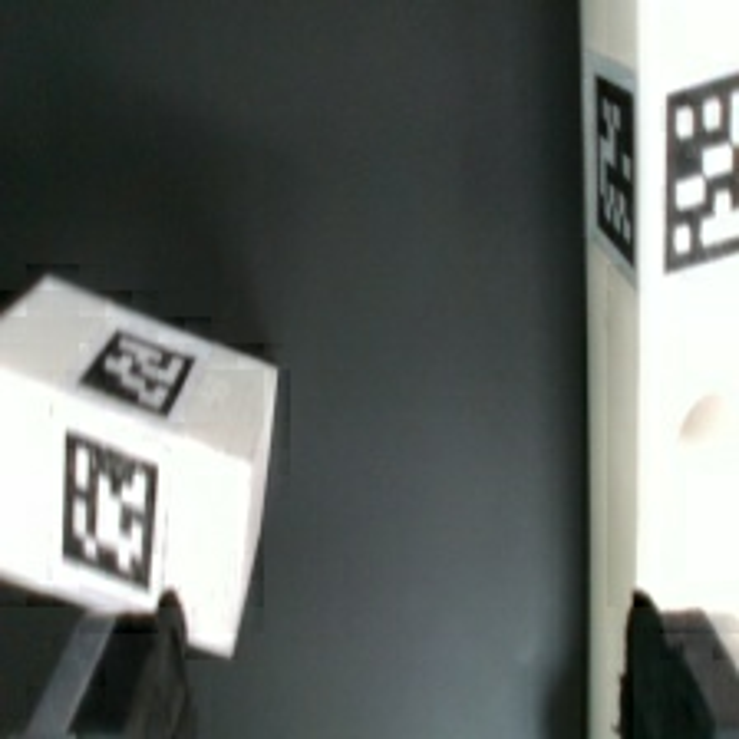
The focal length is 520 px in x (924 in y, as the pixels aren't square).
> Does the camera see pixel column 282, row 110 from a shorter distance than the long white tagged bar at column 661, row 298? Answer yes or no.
no
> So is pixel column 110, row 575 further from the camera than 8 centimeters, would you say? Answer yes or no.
yes
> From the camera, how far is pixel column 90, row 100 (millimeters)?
126 millimeters
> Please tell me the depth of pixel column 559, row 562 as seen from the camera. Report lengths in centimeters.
15.2 centimeters
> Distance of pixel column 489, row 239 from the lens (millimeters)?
132 millimeters
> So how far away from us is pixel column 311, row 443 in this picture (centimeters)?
14.5 centimeters
